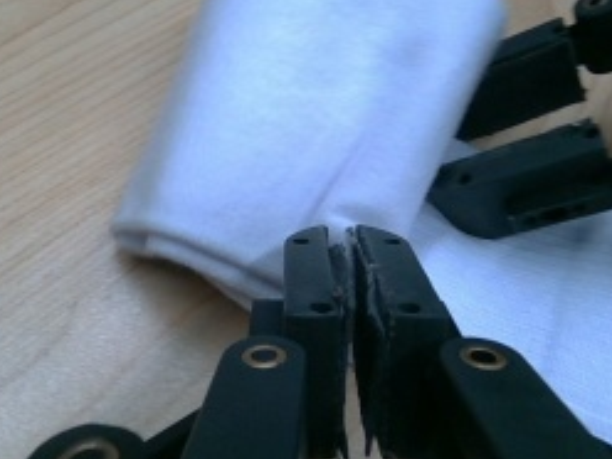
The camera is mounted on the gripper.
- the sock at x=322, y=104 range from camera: 11.7 cm
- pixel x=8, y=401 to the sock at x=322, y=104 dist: 8.8 cm
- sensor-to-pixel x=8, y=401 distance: 10.3 cm
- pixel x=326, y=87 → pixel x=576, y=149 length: 5.5 cm
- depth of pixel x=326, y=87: 11.8 cm
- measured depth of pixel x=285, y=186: 9.6 cm
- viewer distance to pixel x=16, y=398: 10.4 cm
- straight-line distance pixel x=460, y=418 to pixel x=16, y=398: 8.8 cm
